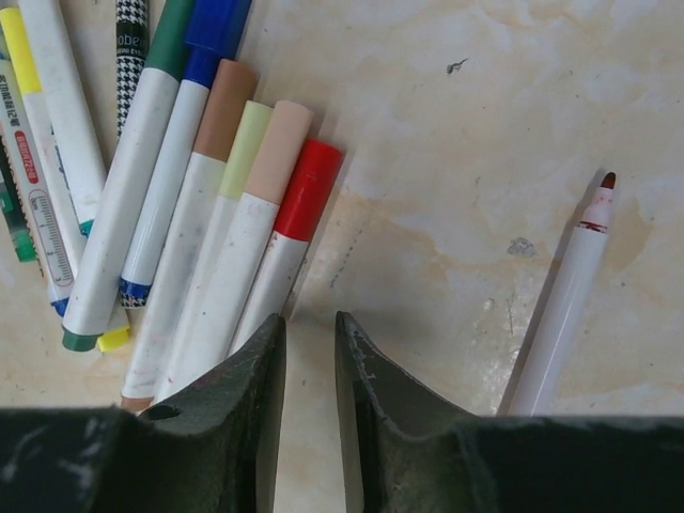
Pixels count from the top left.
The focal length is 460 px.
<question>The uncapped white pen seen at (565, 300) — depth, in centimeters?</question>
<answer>13.7 cm.</answer>
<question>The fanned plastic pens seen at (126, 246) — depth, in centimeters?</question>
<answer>14.5 cm.</answer>
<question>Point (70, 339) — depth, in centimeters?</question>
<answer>14.3 cm.</answer>
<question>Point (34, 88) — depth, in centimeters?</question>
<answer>15.2 cm.</answer>
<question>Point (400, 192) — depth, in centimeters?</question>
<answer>14.6 cm.</answer>
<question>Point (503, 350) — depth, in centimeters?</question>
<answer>14.4 cm.</answer>
